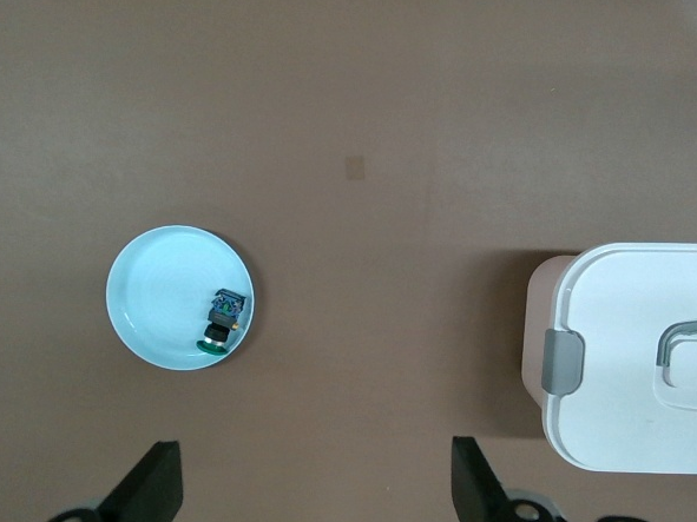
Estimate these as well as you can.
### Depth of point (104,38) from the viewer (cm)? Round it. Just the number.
56

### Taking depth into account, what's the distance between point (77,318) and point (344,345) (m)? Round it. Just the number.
0.35

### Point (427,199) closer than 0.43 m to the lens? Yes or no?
No

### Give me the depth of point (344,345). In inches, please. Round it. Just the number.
23

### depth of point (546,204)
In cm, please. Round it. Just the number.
58

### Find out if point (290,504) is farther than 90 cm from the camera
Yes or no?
No

